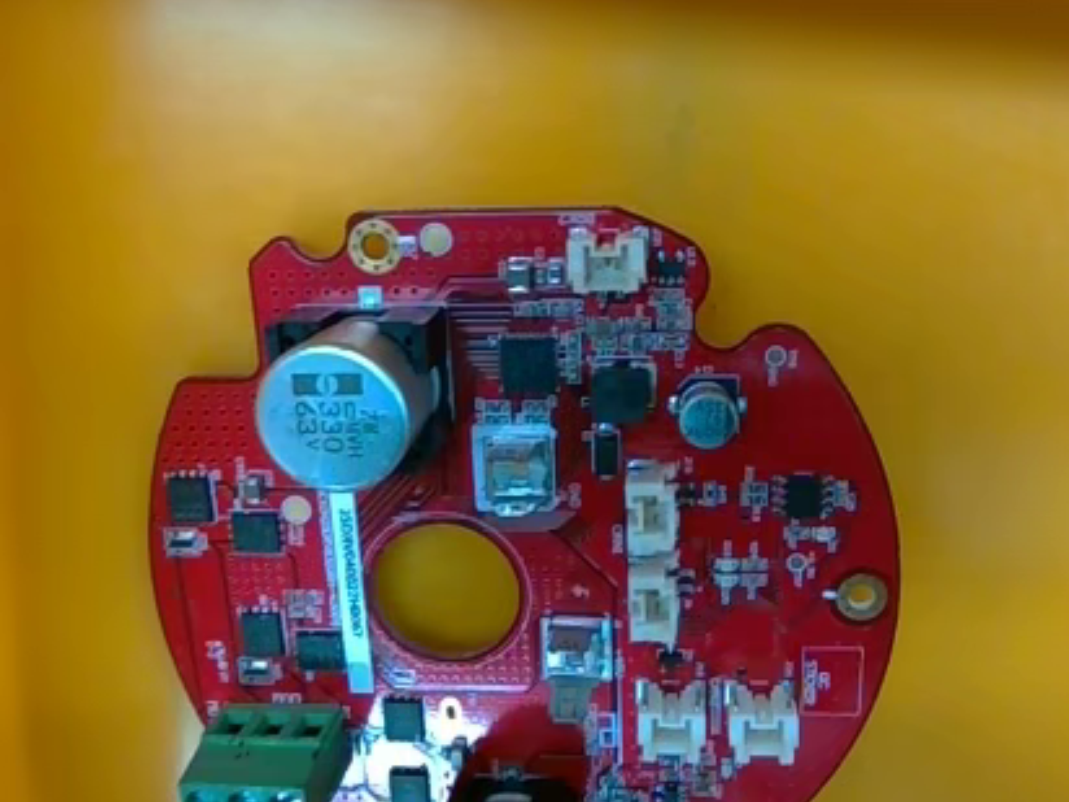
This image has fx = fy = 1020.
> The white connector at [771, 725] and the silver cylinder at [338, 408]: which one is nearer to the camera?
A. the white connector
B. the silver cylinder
B.
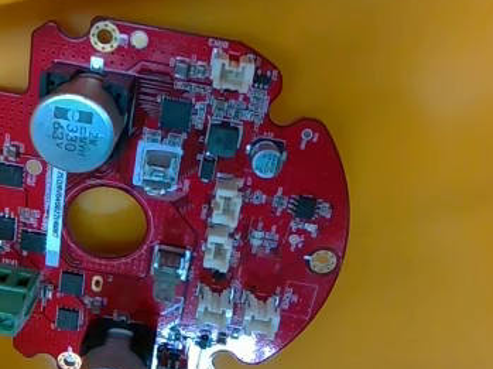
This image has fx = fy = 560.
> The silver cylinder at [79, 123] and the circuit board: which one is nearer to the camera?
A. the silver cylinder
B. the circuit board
A.
